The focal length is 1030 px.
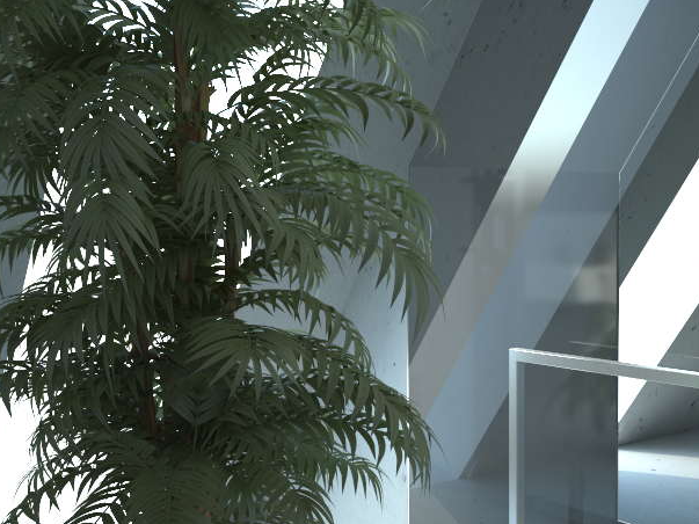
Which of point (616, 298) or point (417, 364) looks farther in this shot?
point (417, 364)

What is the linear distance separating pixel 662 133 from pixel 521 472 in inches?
36.9

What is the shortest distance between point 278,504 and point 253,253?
15.7 inches

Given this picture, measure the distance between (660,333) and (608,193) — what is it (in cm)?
37

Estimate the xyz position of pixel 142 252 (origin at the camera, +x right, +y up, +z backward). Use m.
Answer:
(-0.34, 0.02, -1.70)

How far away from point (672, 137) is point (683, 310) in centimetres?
40

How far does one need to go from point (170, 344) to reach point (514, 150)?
4.48 ft

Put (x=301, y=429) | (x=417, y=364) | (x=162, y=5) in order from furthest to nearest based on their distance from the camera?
(x=417, y=364), (x=162, y=5), (x=301, y=429)

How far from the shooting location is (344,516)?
3.53 m

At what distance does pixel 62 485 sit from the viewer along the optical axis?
5.94ft

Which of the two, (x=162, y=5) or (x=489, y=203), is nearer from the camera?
(x=162, y=5)

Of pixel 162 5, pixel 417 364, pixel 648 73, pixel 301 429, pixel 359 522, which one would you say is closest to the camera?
pixel 301 429

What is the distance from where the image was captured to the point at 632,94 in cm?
247

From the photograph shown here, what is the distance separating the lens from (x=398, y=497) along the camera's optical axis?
3280mm

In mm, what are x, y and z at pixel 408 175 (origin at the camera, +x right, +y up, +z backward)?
(184, 268, -3184)

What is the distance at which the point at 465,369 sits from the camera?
300cm

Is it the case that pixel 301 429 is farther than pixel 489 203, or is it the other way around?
pixel 489 203

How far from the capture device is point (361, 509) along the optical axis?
3.45m

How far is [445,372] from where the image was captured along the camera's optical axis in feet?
10.1

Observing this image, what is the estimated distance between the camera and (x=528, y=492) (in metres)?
2.80

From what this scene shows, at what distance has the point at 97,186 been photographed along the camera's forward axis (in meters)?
1.46

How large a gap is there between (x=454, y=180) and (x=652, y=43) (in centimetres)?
77

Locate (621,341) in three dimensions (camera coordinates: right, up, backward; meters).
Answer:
(0.67, -0.20, -2.51)
